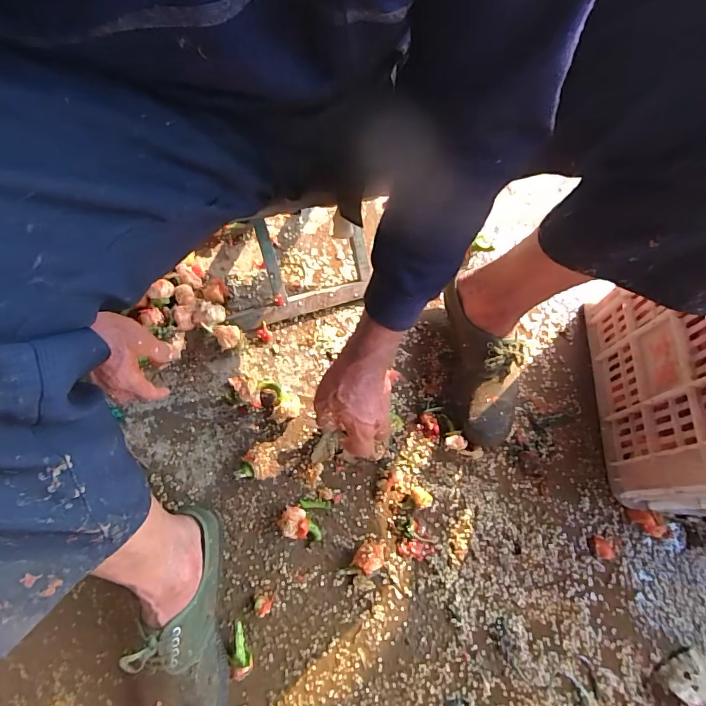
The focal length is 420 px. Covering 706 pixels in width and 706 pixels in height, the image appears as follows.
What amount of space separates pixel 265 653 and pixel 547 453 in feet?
1.463

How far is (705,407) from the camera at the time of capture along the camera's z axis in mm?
442

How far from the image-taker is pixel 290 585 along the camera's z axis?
0.527 m

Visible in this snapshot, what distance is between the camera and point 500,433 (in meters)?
0.571

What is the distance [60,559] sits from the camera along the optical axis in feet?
0.966

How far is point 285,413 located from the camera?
578 millimetres

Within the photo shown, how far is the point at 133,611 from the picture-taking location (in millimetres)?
513

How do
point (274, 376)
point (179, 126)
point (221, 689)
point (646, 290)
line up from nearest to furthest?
point (179, 126) < point (646, 290) < point (221, 689) < point (274, 376)

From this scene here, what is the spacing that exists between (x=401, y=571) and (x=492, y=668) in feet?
0.470

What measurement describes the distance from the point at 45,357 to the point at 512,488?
555 millimetres

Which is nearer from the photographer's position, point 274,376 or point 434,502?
point 434,502

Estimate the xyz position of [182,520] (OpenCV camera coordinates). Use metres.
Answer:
(-0.194, 0.190, 0.475)

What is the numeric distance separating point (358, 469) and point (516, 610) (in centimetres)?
25.6

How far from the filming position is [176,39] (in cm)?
22.2

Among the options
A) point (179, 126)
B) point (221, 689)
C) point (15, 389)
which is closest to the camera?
point (15, 389)

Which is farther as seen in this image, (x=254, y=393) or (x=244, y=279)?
(x=244, y=279)

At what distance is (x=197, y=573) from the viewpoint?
1.530ft

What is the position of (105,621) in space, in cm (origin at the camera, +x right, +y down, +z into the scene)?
(-29.9, 32.5, 50.5)

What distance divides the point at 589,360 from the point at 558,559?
0.296 m

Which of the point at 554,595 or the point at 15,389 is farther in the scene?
the point at 554,595

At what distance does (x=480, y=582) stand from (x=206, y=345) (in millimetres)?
501

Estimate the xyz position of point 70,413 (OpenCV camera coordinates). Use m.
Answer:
(-0.153, 0.033, 0.226)

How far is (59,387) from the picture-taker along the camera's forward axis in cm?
21.2
